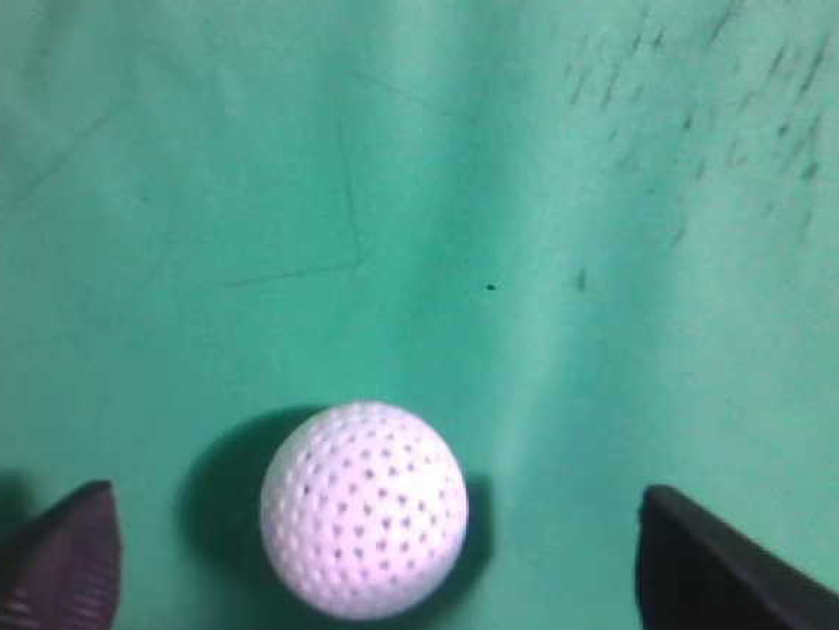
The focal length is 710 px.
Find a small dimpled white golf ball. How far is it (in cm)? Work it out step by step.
Location: (365, 508)
Endpoints: (364, 402), (364, 619)
Apparent size = 619 − 402 = 217 px
Physical size ≈ 4.0 cm
Distance from the camera = focal length × physical size / apparent size = 710 × 4.0 / 217 = 13.1 cm
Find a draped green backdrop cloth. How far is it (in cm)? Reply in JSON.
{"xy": [536, 224], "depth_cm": 15.9}
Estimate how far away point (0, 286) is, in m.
0.165
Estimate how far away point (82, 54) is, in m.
0.157
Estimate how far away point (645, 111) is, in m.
0.155
